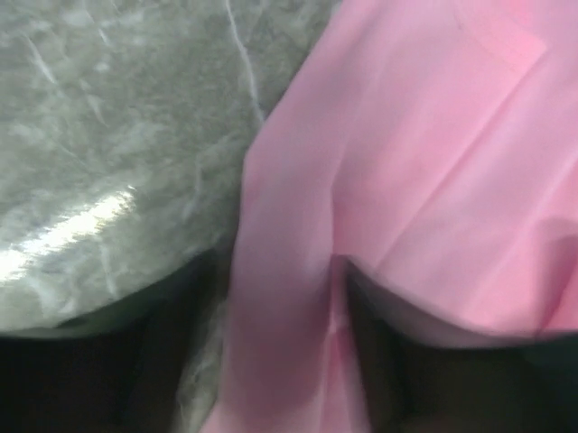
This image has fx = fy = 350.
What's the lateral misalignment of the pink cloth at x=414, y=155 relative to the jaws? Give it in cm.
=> right: 7 centimetres
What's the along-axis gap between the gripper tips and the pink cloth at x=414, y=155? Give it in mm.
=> 51 millimetres
